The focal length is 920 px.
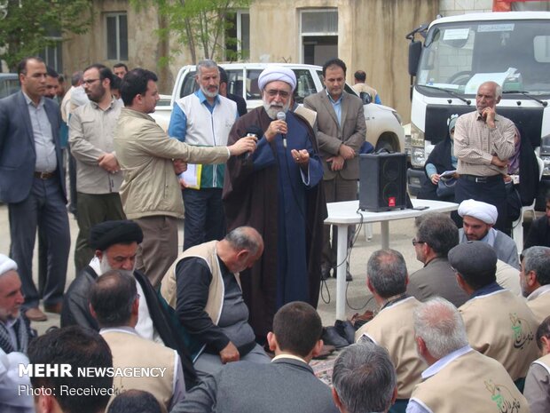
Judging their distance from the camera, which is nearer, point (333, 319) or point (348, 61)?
point (333, 319)

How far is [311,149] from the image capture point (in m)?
6.73

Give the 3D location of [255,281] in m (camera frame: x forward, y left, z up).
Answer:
(6.52, 0.14, -0.53)

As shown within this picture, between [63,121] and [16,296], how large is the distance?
5607 mm

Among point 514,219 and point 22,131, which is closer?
point 22,131

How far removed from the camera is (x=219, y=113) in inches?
301

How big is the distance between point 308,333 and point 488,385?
76cm

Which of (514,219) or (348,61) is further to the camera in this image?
(348,61)

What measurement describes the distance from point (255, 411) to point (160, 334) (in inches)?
59.5

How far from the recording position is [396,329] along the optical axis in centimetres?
456

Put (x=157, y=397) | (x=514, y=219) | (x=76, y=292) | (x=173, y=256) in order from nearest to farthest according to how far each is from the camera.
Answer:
(x=157, y=397) < (x=76, y=292) < (x=173, y=256) < (x=514, y=219)

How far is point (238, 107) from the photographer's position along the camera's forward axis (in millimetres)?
8898

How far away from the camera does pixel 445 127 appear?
404 inches

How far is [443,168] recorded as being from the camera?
8.85 metres

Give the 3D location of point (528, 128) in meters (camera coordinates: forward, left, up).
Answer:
(9.71, -2.67, 0.82)

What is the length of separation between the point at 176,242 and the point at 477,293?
2521 mm

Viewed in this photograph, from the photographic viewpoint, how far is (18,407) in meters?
3.70

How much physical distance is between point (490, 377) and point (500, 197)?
14.5 ft

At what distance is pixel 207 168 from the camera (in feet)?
24.8

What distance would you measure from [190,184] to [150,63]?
17.3 m

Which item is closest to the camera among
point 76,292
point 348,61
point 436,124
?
point 76,292

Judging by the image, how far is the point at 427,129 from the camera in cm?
1048

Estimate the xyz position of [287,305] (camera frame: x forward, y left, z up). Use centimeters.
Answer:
(398, -6, -43)
